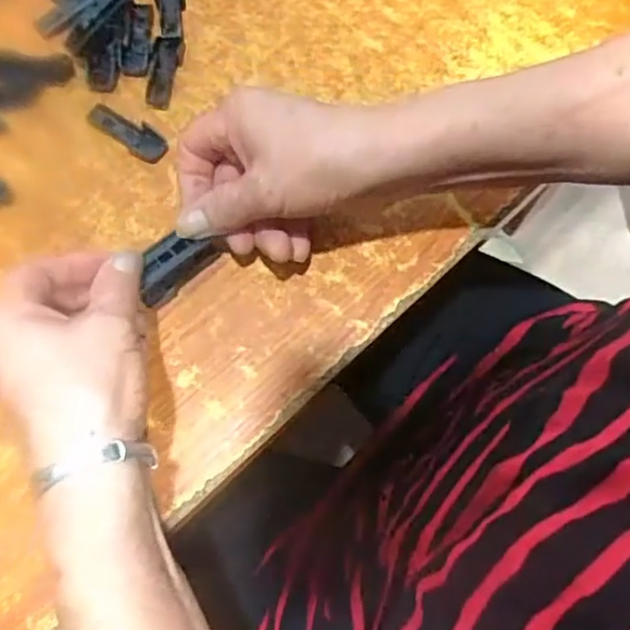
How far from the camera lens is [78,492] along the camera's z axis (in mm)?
248

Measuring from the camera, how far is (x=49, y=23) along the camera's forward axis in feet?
1.370

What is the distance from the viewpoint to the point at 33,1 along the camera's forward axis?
42.6cm

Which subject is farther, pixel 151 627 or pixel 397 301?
pixel 397 301

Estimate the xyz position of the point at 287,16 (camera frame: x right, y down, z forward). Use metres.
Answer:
(-0.018, -0.197, 0.427)

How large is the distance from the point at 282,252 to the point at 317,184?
0.050 metres

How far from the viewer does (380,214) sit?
382mm

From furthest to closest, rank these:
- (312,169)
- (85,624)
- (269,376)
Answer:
1. (269,376)
2. (312,169)
3. (85,624)

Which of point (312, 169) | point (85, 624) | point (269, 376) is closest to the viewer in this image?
point (85, 624)

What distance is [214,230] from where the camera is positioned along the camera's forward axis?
0.346 metres

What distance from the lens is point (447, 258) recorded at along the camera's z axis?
1.239 feet

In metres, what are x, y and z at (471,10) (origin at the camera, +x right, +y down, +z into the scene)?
(0.103, -0.201, 0.429)

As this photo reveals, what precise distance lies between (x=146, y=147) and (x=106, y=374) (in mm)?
180

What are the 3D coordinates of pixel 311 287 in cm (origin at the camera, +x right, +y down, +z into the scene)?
(-0.2, -1.6, 37.1)

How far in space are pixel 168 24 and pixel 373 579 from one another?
35.5 cm

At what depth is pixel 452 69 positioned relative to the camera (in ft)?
1.370

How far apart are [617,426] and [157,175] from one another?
0.948 feet

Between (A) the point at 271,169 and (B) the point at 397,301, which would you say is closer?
(A) the point at 271,169

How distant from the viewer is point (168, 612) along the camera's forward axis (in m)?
0.250

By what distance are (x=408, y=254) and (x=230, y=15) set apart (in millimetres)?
203

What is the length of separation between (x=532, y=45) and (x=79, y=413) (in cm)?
35.8

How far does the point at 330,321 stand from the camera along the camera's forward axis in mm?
364
